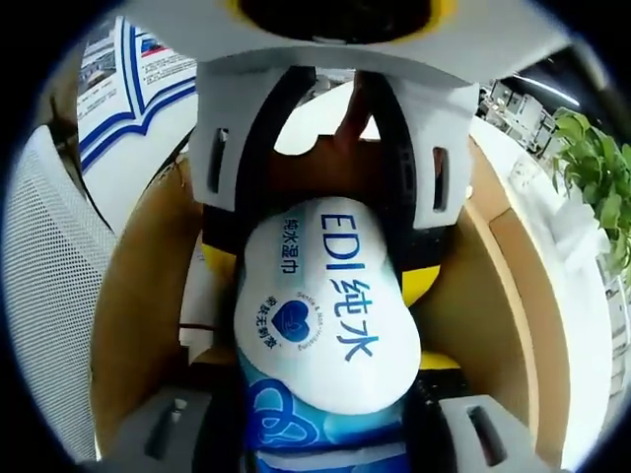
* **estimated 3D distance, the surface at (x=481, y=380) to the surface at (x=315, y=188):** 0.138 meters
* **which farther the surface at (x=440, y=274) or the surface at (x=481, y=380):** the surface at (x=440, y=274)
* **the surface at (x=475, y=274) camera range:** 0.072 meters
* **the surface at (x=313, y=224) depth:** 0.098 meters
* **distance camera to the surface at (x=315, y=188):** 0.126 meters
* **sensor-to-surface at (x=167, y=313) distance:** 0.088 meters
* **the surface at (x=259, y=331) depth value:** 0.071 meters
